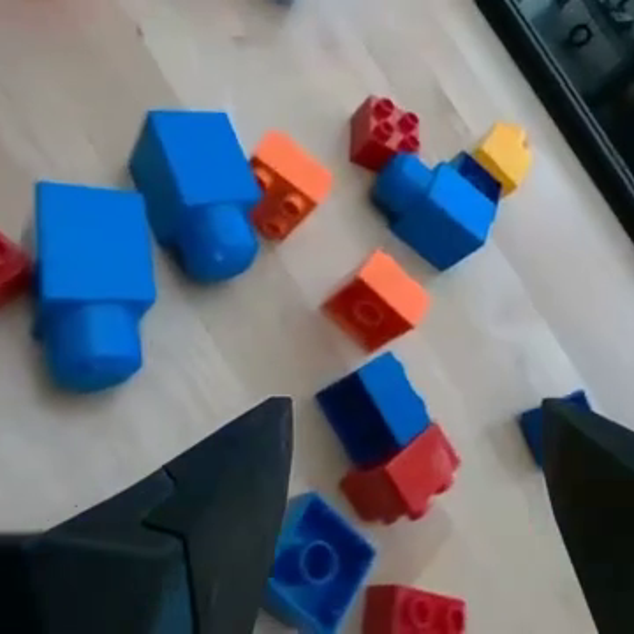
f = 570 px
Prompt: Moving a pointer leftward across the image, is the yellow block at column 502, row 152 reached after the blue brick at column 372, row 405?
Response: no

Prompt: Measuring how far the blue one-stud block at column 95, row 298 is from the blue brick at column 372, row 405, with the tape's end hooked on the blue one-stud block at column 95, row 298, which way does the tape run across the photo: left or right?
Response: right

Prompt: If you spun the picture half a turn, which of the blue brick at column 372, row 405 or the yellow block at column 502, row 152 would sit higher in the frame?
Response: the blue brick

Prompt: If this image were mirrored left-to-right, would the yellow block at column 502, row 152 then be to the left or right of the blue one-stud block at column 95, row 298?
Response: left

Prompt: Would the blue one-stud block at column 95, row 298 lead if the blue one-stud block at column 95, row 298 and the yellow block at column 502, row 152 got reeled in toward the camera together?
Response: yes

